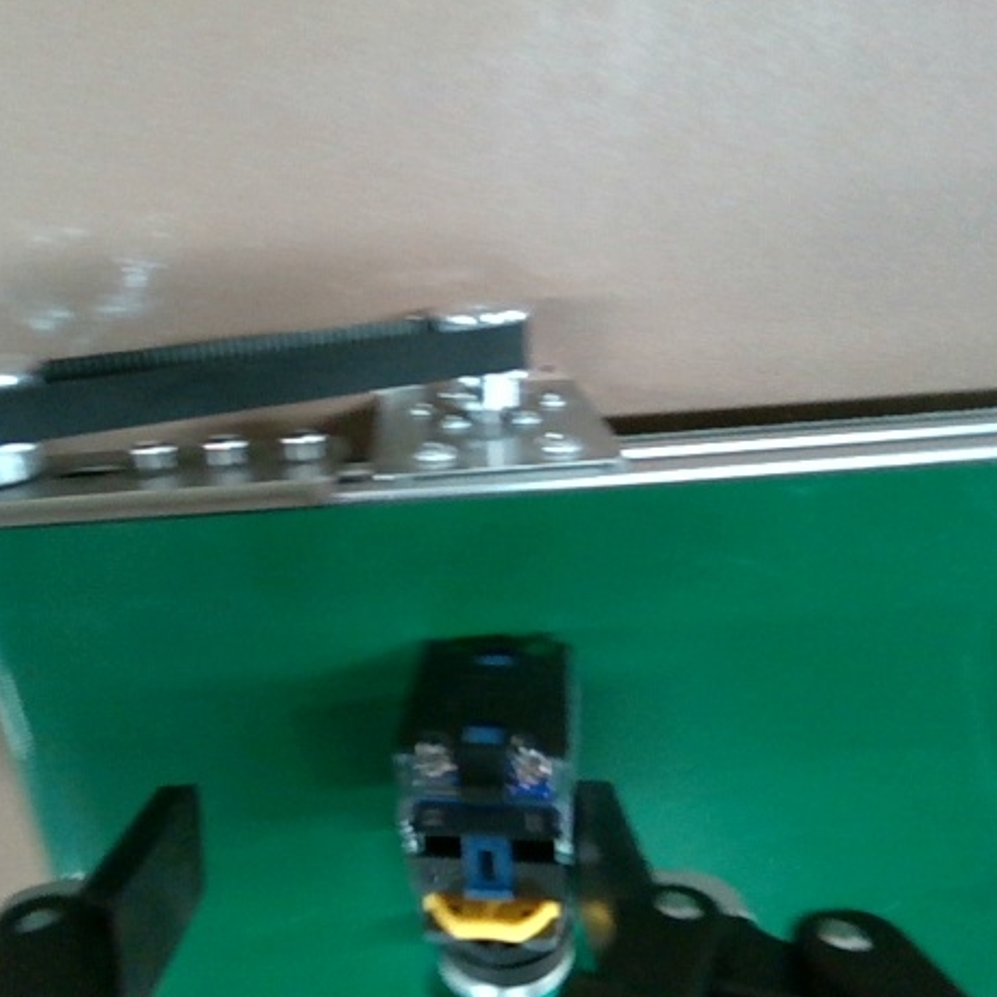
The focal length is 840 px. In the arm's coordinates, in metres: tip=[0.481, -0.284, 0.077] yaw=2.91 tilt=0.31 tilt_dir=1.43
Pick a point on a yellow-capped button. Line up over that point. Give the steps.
Yellow-capped button: at (485, 778)
Where the gripper would land: (390, 760)
Error right in the picture: about 0.018 m
Error up in the picture: about 0.015 m (measured in the arm's xy plane; from this camera angle, the point appears below the landing spot)
Picture right, in the arm's axes = (cos(yaw), sin(yaw)) = (cos(2.91), sin(2.91)) = (-0.973, 0.230)
Picture up, in the arm's axes = (-sin(yaw), cos(yaw)) = (-0.230, -0.973)
Move = error right * picture right + error up * picture up = 0.018 * (-0.973, 0.230) + 0.015 * (-0.230, -0.973) = (-0.021, -0.010) m
Target = tip + move = (0.481, -0.284) + (-0.021, -0.010) = (0.460, -0.294) m
Distance to move = sqrt((-0.021)^2 + (-0.010)^2) = 0.023 m
Lined up to begin with (within 0.02 m)? 0.023 >= 0.02, so no
